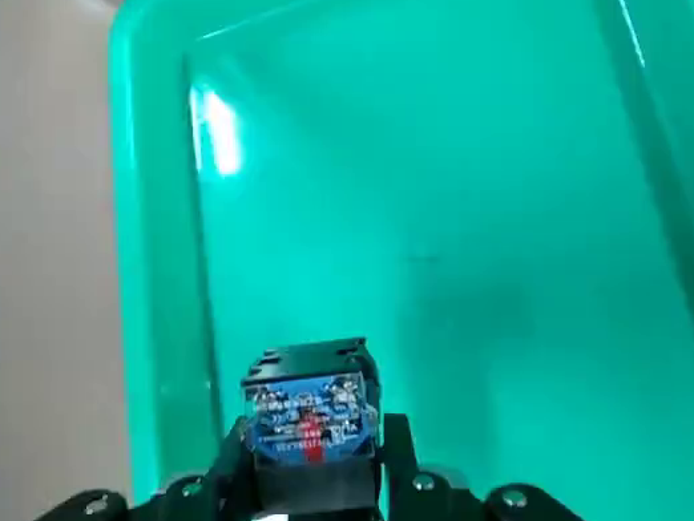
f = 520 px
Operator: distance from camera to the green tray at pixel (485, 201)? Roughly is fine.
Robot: 0.22 meters from the camera.
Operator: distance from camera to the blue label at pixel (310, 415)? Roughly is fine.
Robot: 0.13 meters from the camera.
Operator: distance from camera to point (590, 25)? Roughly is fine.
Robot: 0.22 meters from the camera.
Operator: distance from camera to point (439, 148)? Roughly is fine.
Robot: 0.23 meters from the camera.
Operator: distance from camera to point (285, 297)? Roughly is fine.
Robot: 0.24 meters from the camera.
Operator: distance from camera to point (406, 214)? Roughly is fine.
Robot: 0.23 meters from the camera.
